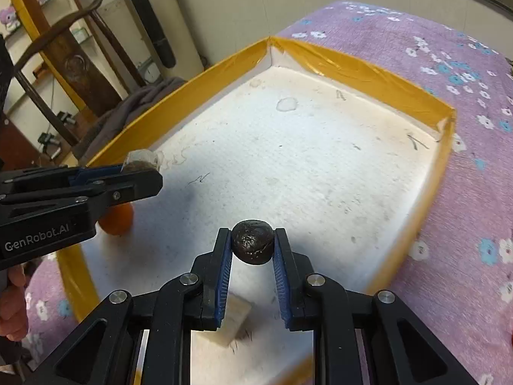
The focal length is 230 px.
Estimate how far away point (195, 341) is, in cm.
12.3
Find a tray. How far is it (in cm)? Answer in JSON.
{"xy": [326, 164], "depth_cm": 18.1}
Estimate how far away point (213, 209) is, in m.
0.179
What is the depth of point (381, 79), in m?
0.184
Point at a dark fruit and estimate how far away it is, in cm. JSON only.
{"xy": [252, 242], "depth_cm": 10.9}
